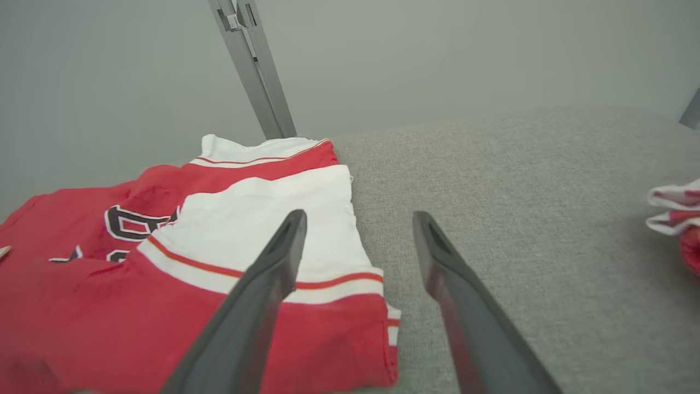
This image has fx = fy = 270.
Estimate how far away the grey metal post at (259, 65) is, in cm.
54.7
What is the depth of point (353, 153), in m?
0.279
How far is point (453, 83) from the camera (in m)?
0.535
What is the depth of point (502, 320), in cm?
6.4
